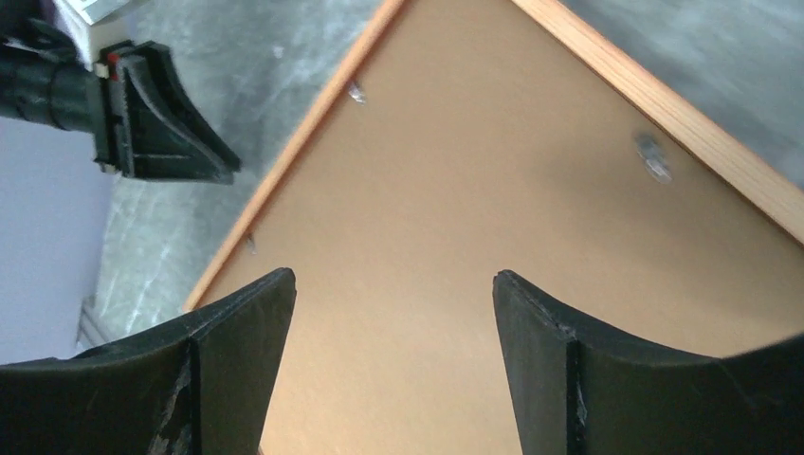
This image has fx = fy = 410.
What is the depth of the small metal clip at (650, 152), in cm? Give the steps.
Actual size ≈ 2.9 cm
Edge pixels: (641, 133), (666, 183)
Size in pixels = √((666 - 641)² + (183 - 133)²) = 56 px
Depth = focal length · actual size / size in pixels = 410 · 2.9 / 56 = 21.2 cm
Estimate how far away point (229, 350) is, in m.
0.095
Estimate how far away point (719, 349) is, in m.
0.194
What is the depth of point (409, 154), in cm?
29.7
